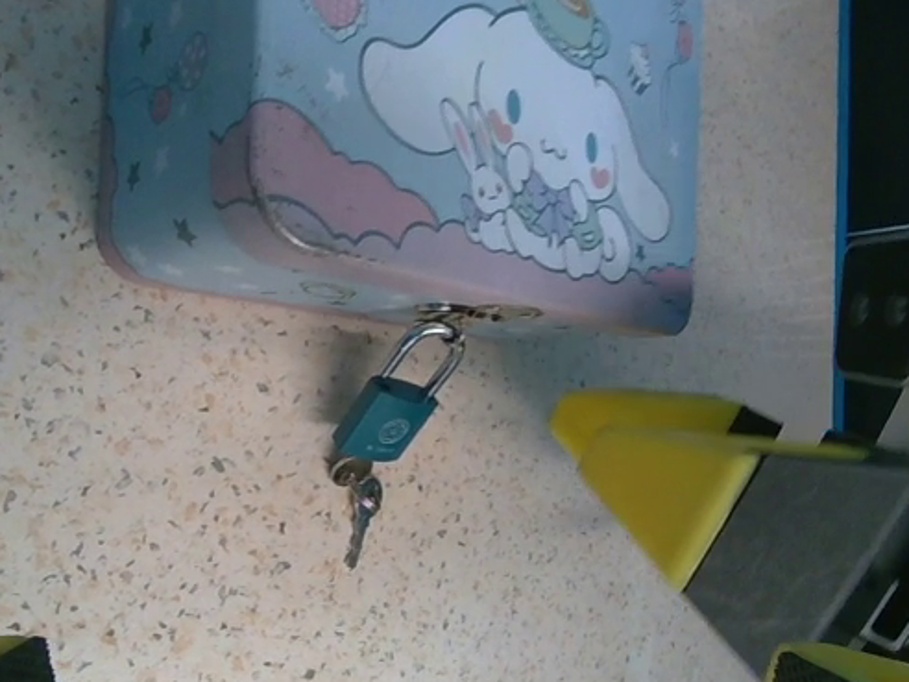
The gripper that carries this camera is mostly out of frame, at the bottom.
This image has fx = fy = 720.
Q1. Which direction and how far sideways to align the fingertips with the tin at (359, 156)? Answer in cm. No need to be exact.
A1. 1 cm left

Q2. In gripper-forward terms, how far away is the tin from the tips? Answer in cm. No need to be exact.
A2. 8 cm

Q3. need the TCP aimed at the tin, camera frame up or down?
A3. up

